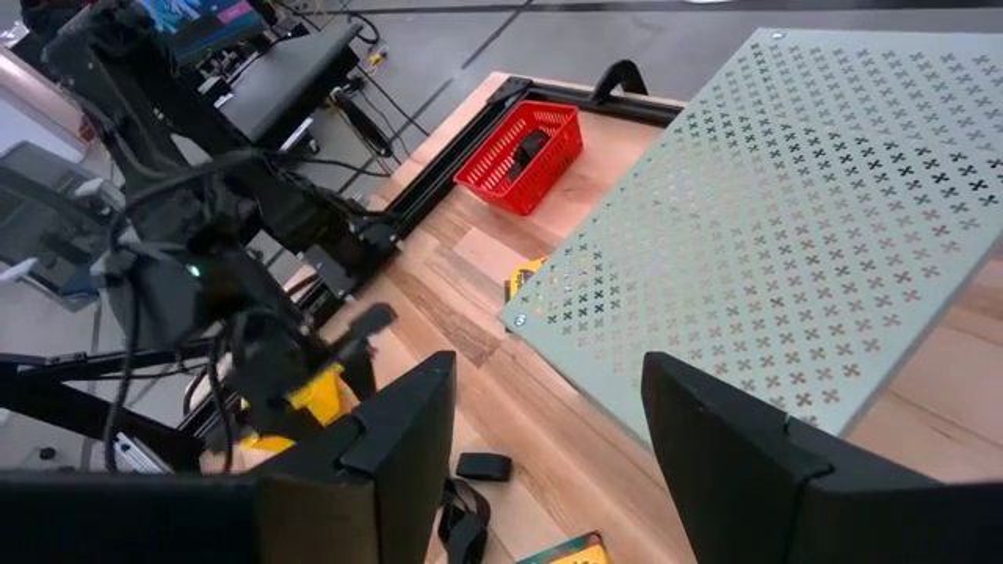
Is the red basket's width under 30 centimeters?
yes
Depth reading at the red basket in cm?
69.9
